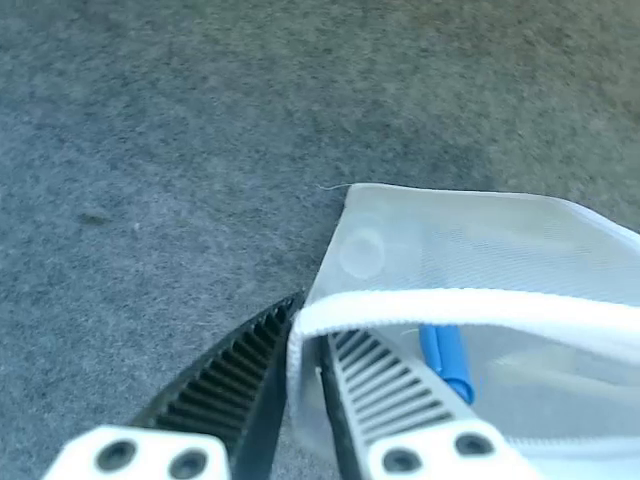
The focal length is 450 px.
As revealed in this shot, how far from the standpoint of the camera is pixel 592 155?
0.316m

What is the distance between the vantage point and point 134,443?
0.075m

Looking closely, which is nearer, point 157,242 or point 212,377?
point 212,377

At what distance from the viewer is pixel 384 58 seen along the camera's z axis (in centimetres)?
32.5

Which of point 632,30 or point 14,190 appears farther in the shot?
point 632,30

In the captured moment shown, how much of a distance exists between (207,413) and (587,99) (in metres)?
0.347

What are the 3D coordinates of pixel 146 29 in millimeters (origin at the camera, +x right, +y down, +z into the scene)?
(-123, -150, 322)

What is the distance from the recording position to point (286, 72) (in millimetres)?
319

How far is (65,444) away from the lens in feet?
0.856

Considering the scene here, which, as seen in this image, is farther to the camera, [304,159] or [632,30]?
[632,30]

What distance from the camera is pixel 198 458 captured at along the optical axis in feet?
0.247

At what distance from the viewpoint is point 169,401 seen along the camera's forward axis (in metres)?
0.090

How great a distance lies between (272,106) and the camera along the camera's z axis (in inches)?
12.34

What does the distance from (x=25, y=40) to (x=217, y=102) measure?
14.2 centimetres

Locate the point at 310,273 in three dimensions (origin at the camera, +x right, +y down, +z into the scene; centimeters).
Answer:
(-0.6, 2.1, 28.9)

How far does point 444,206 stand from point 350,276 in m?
0.076

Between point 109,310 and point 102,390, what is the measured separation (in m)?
0.047
